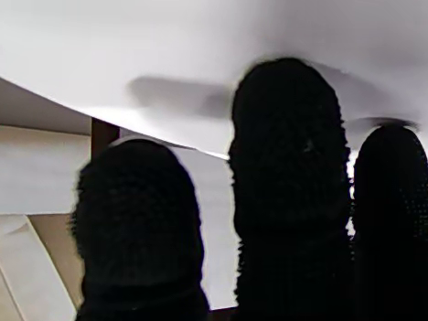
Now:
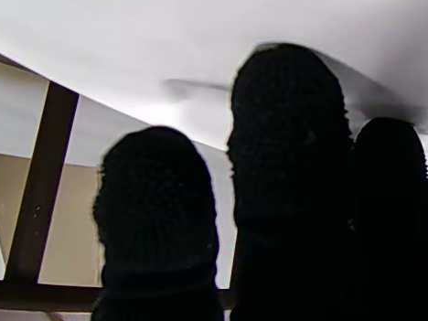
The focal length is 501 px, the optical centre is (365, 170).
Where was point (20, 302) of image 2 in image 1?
out of view
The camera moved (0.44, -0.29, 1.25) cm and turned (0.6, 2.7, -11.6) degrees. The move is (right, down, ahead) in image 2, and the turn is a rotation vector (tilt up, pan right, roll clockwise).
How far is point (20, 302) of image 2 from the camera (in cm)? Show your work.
Same point in image 1: out of view, so can't triangulate
Depth ≈ 24.1 cm
